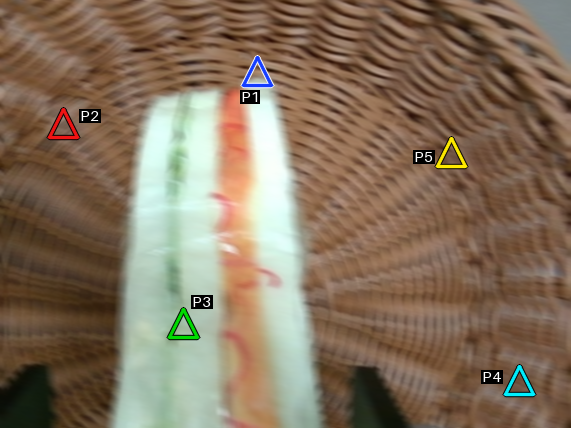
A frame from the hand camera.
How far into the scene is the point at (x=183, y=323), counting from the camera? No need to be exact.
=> about 126 mm
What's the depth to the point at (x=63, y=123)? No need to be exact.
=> about 203 mm
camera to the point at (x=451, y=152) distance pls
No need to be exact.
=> about 224 mm
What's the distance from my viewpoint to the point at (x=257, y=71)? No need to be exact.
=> about 210 mm
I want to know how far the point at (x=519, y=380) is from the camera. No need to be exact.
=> about 214 mm
